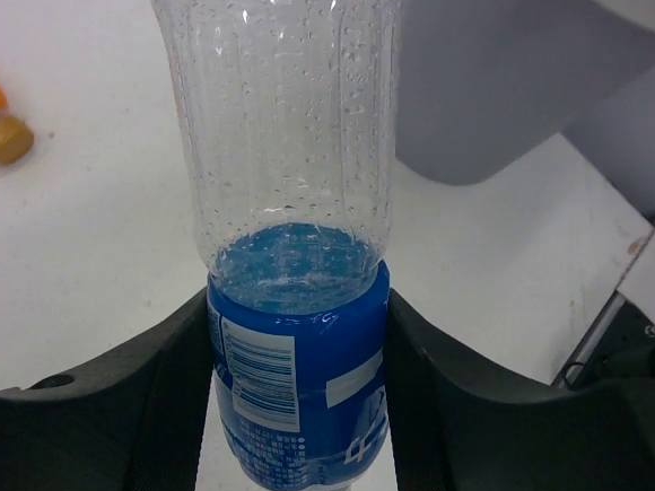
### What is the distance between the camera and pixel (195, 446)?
11.5 cm

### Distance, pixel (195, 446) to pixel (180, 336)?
3.2 cm

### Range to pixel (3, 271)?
34.3 cm

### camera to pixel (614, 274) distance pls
54.3 cm

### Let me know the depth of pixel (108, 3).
47.5 cm

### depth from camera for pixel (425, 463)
8.1 cm

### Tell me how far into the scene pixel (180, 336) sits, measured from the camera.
10.6 cm

